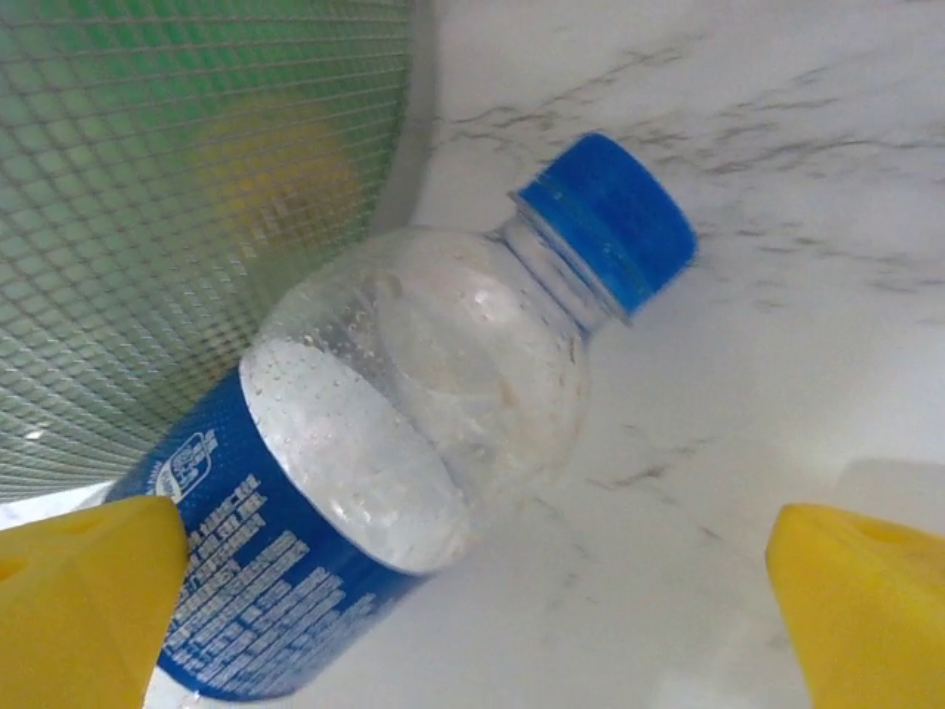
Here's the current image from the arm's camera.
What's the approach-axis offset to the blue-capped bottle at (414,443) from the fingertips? 0.5 cm.
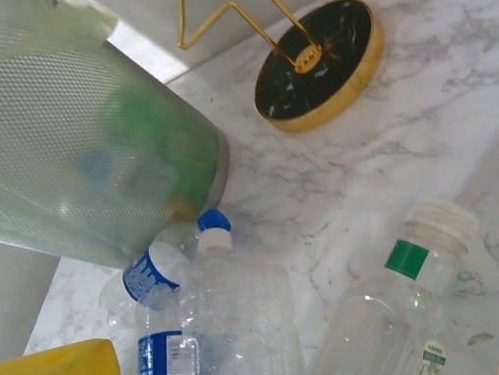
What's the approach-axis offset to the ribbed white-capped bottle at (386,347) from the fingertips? 8.4 cm.
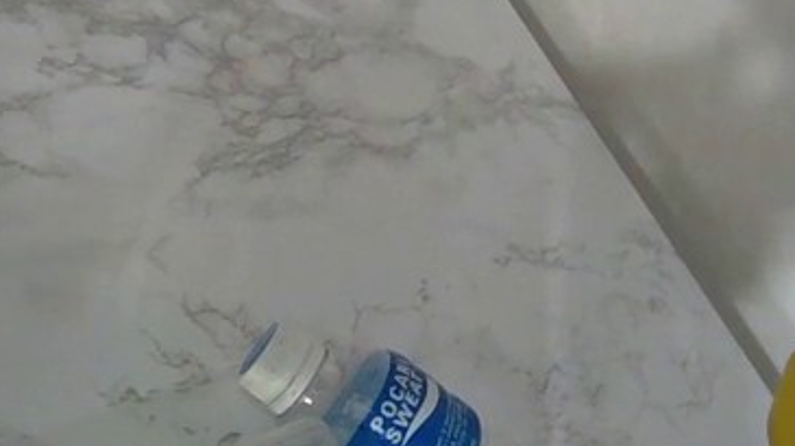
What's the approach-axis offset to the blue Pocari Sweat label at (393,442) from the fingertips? 14.3 cm.
